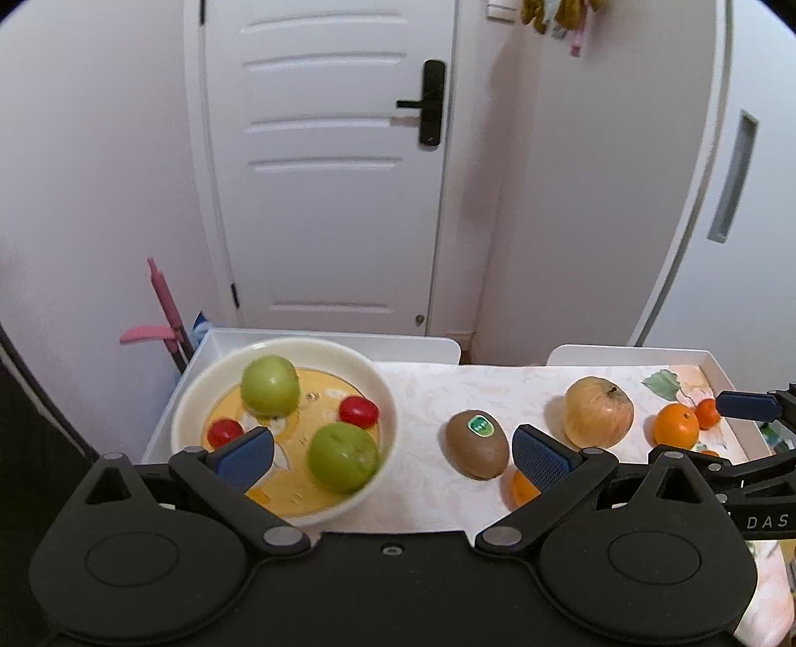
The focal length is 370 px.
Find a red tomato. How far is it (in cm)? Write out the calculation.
Position in the image: (360, 412)
Opposite edges: (340, 404), (378, 418)
Span in pixels = sqrt((378 - 340)**2 + (418 - 404)**2) = 40 px
Physical span ~ 3.5 cm
Depth = focal length * physical span / span in pixels = 370 * 3.5 / 40 = 32.4 cm
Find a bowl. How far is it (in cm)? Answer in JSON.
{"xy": [324, 356], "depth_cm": 37.1}
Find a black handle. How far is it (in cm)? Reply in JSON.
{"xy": [429, 104], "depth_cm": 91.4}
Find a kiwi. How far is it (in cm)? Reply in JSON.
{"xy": [476, 441], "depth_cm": 29.0}
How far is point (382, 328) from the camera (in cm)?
148.7
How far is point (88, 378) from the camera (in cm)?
62.5
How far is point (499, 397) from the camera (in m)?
0.370
